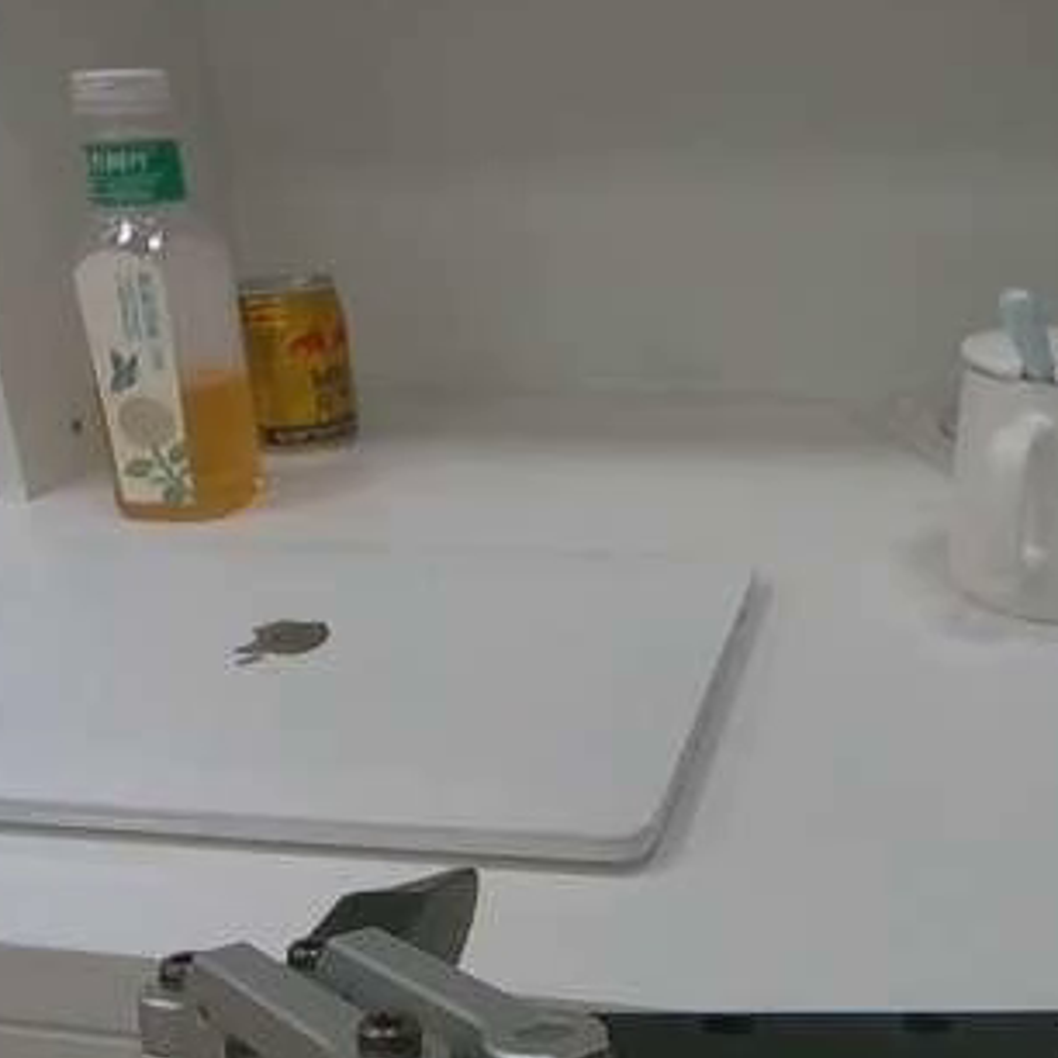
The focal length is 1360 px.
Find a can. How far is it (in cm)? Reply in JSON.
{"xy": [288, 312], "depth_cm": 72.0}
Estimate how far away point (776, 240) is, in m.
0.802
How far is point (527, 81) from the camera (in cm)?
79.3
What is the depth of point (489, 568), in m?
0.537
